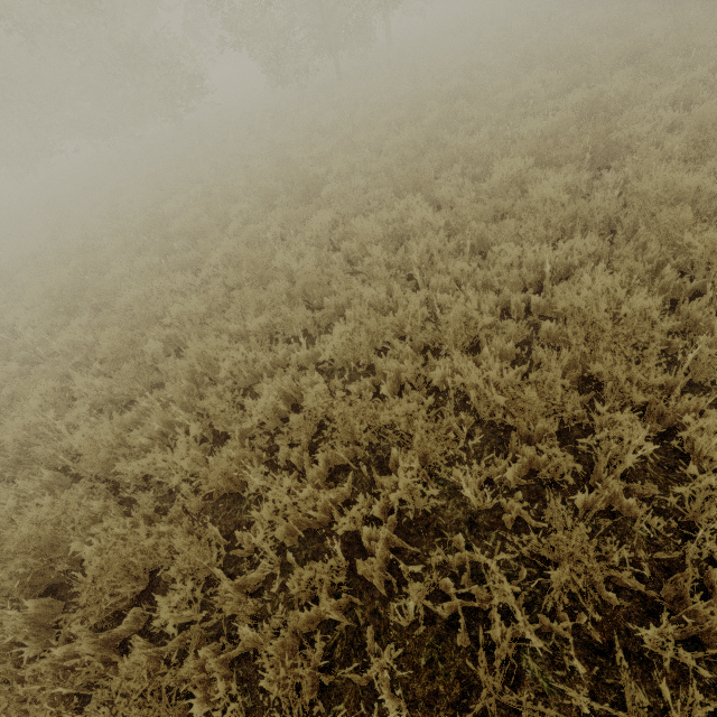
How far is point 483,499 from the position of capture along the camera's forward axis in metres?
3.03

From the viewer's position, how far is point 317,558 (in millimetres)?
3070

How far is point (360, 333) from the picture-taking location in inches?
171

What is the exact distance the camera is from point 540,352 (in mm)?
3686

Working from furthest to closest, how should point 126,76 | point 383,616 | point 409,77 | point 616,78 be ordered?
point 126,76
point 409,77
point 616,78
point 383,616

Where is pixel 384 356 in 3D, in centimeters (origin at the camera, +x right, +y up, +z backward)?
(31, 2, -416)

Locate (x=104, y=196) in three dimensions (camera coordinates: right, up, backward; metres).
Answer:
(-10.35, 6.60, -14.62)

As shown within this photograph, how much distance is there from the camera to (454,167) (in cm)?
696

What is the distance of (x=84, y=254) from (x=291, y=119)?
34.2 feet

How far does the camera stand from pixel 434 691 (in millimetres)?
2311

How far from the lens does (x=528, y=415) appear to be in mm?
3141

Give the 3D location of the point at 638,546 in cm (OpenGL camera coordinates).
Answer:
(198, -133, -254)

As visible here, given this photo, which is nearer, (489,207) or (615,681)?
(615,681)

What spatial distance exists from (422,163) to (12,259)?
45.8 feet

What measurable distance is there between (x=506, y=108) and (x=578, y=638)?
10.7 metres

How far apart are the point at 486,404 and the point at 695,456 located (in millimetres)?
1546

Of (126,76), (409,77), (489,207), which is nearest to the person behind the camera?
(489,207)

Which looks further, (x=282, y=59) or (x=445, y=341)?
(x=282, y=59)

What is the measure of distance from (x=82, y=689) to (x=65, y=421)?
322 centimetres

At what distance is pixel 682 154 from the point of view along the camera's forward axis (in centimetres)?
547

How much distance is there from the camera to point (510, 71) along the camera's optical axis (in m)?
10.1

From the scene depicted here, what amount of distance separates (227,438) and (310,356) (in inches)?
56.2

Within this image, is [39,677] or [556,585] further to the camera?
[39,677]
